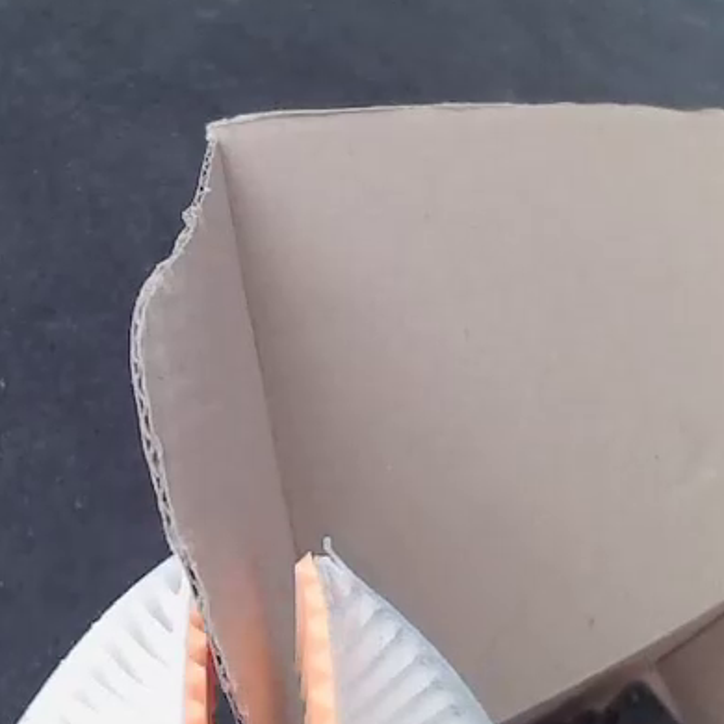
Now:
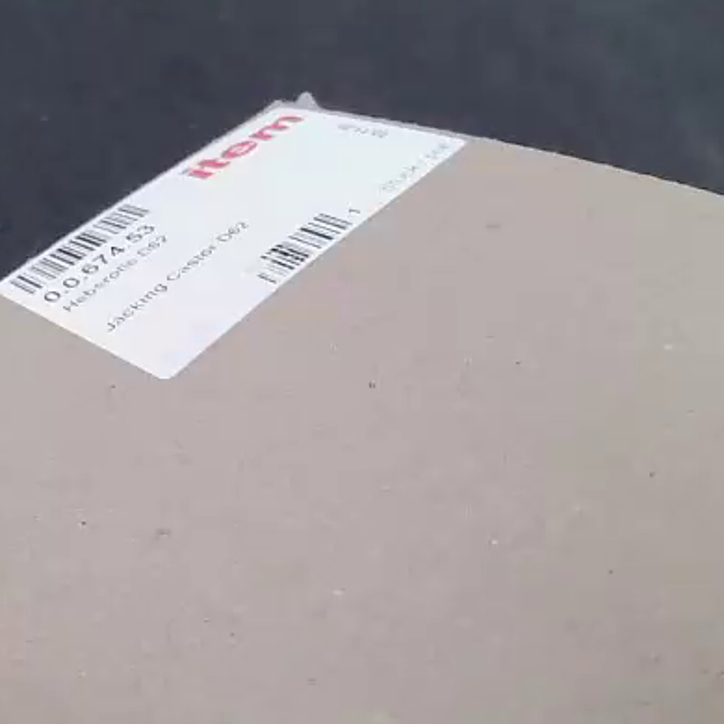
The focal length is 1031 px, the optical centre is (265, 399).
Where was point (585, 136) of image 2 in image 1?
out of view
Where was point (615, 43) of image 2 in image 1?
out of view
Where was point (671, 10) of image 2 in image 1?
out of view
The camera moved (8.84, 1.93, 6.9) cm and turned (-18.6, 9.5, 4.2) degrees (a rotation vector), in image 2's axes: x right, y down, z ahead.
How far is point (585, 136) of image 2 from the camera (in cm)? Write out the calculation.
In image 1: out of view, so can't triangulate
Depth by eye ≈ 35.7 cm
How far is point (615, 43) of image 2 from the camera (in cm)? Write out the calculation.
In image 1: out of view, so can't triangulate
Depth by eye ≈ 38.8 cm
